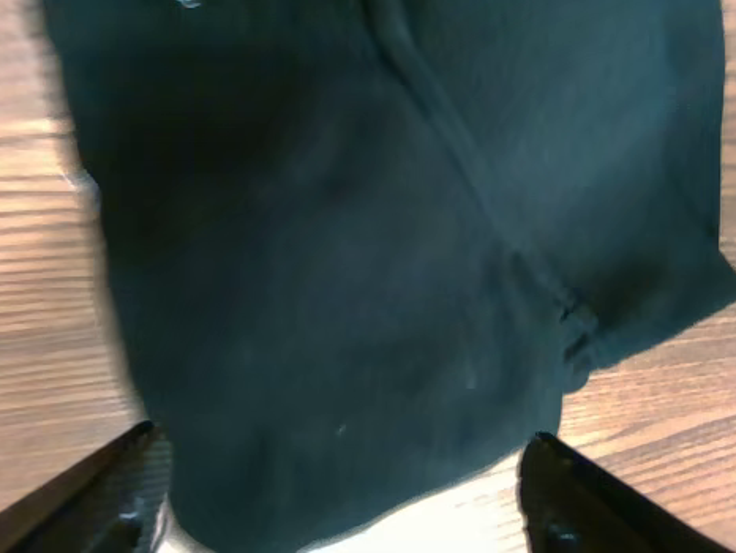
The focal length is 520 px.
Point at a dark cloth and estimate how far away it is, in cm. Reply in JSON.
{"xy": [378, 221], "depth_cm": 18.7}
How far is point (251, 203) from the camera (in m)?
0.18
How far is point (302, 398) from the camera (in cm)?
20.7
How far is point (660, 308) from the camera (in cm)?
22.0
